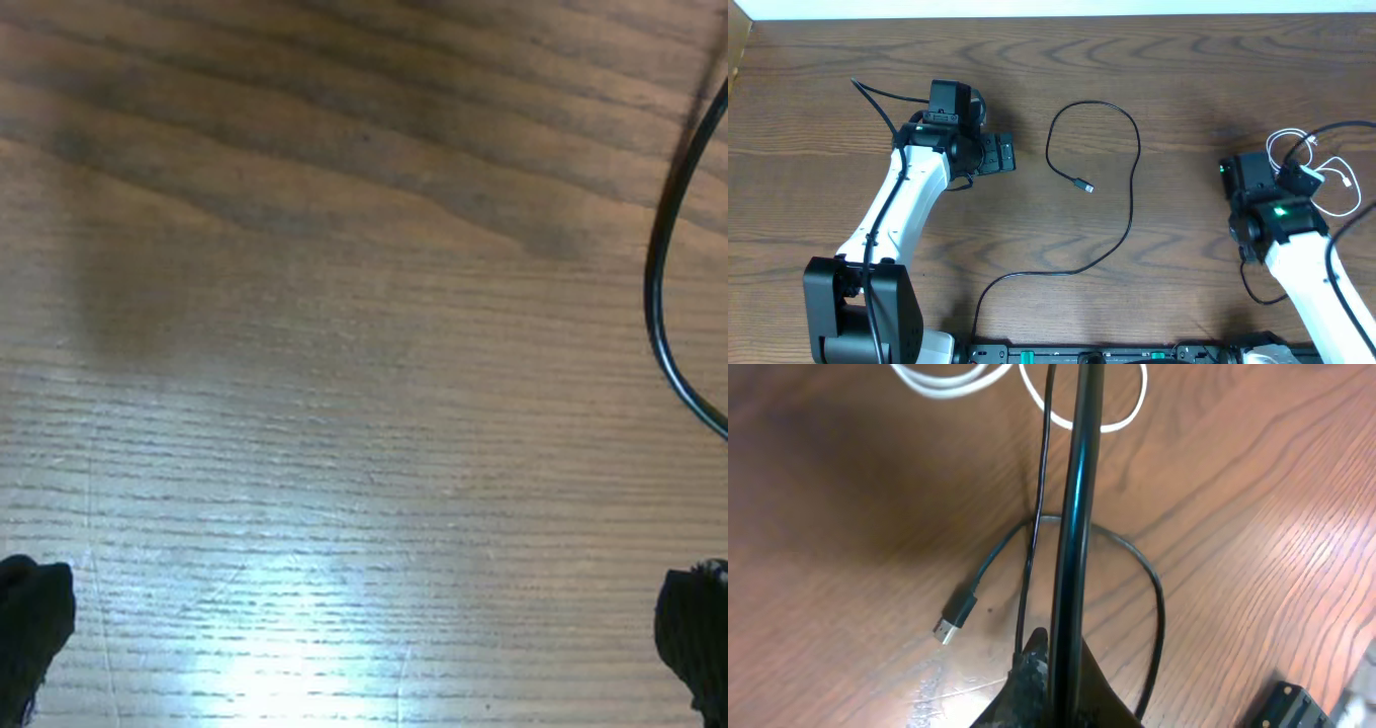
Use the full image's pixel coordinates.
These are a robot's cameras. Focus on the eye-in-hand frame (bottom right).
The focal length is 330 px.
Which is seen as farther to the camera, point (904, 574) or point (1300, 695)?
point (1300, 695)

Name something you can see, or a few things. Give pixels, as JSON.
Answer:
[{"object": "taut black cord", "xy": [1072, 516]}, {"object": "white cable", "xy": [946, 379]}, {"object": "loose black cable", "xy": [1161, 607]}]

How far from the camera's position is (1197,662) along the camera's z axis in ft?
0.827

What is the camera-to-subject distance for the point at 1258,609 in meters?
0.275

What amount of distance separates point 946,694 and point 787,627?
98mm

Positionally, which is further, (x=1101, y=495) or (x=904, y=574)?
(x=1101, y=495)

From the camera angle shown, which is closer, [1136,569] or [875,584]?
[875,584]

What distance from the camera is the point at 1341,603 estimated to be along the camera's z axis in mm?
302

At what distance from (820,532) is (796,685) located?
0.087m

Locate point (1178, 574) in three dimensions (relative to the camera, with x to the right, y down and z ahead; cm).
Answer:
(10.1, 2.4, 25.6)

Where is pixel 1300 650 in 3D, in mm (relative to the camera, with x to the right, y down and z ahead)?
(218, 92, 281)

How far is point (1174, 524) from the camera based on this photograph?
0.261 metres

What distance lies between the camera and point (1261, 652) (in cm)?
27.0

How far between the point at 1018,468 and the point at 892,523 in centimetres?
9.1

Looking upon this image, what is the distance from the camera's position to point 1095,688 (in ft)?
0.211

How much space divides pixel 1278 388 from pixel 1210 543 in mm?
183

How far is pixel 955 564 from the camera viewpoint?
21.3cm

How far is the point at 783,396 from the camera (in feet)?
0.656
